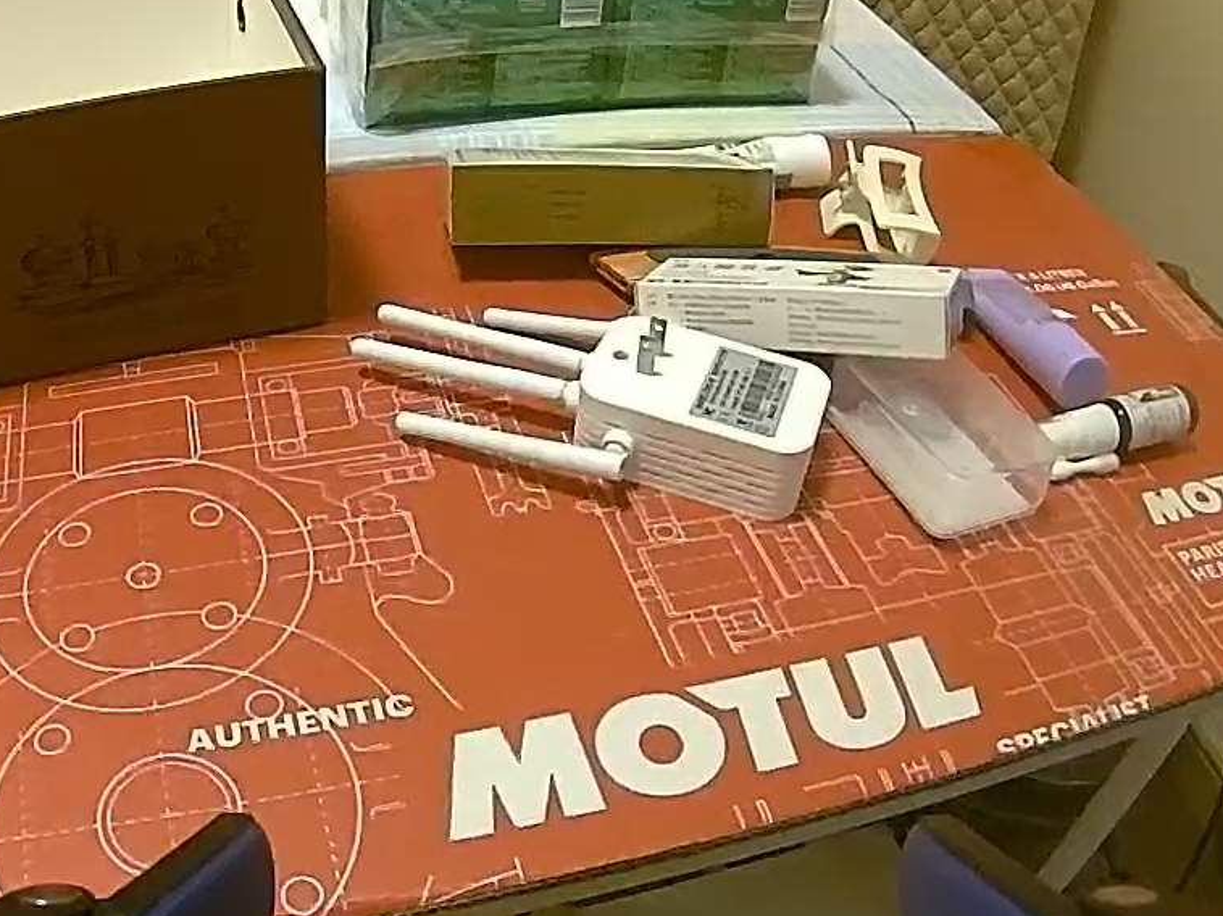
**If a gripper meant to grasp the leftmost of the white hard-plastic router or the lilac tube in the image slipped onto the other one, which did it end up grasping?**
the lilac tube

**If the camera were centred on the lilac tube and should pan to centre the white hard-plastic router, which pan direction would be an error, left or right?**
right

**Setting something down next to the small dark bottle @ (1126,421) but not between the cream hair clip and the small dark bottle @ (1126,421), which side of the small dark bottle @ (1126,421) should it go, left or right?**
right

**From the camera's view, does putting your hand on the left side of the small dark bottle @ (1126,421) and pushing move the small dark bottle @ (1126,421) toward the cream hair clip?**
no

